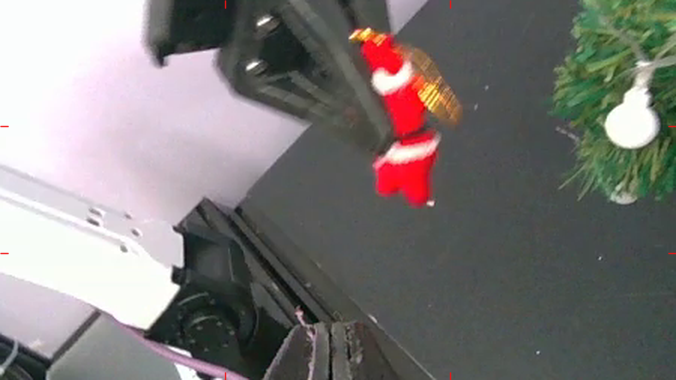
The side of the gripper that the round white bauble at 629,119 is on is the right.
